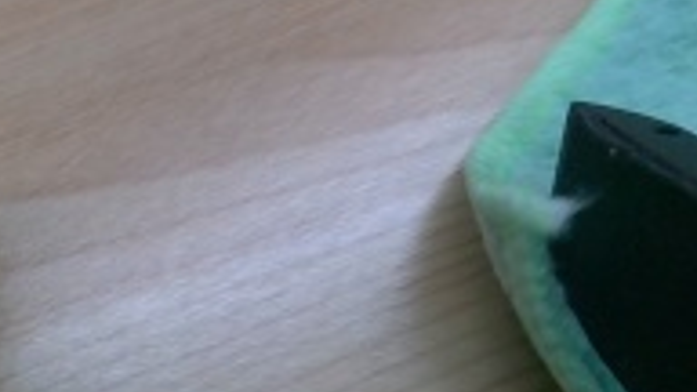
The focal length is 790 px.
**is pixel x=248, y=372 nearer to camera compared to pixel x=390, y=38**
Yep.

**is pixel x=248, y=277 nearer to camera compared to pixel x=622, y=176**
Nope.

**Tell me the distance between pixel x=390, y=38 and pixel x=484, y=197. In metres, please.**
0.034

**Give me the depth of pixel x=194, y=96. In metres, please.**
0.117

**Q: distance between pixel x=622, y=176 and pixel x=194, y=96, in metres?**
0.060

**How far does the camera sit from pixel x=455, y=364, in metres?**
0.110

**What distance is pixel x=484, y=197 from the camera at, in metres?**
0.106

